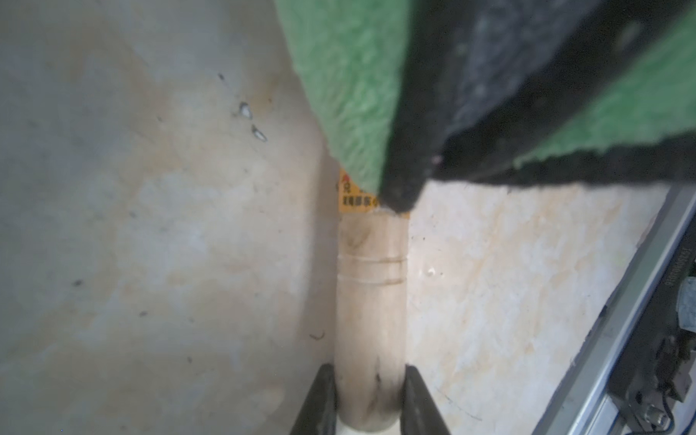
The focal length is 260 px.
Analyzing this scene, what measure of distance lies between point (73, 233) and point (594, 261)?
0.236 meters

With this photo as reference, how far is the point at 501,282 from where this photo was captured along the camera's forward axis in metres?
0.122

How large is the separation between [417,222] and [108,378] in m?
0.105

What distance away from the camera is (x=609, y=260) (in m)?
0.156

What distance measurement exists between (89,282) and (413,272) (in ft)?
0.328

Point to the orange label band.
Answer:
(352,197)

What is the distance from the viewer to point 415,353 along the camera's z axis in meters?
0.106

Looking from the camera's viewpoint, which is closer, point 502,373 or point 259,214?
point 259,214

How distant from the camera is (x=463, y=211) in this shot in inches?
4.39

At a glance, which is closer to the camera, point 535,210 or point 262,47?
point 262,47

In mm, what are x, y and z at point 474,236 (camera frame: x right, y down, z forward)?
(58, 8, 115)

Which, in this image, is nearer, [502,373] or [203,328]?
[203,328]

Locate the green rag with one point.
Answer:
[343,63]

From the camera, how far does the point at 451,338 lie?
113 millimetres

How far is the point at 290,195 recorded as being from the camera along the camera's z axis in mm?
85

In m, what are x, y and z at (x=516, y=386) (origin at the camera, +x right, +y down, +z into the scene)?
(0.091, 0.085, 0.131)

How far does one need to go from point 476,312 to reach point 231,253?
10.8 cm

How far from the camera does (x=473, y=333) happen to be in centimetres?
11.8

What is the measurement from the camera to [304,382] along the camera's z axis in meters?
0.089
